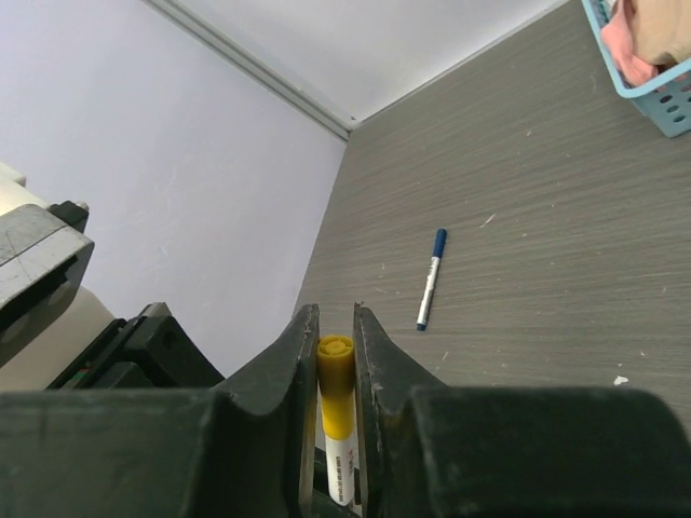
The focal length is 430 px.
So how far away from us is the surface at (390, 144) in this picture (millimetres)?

782 mm.

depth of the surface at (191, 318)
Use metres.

0.772 m.

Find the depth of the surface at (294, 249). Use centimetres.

91.8 cm.

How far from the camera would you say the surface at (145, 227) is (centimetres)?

74.4 cm.

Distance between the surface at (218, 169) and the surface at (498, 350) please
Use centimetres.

63.5 cm.

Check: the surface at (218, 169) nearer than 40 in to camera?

Yes.

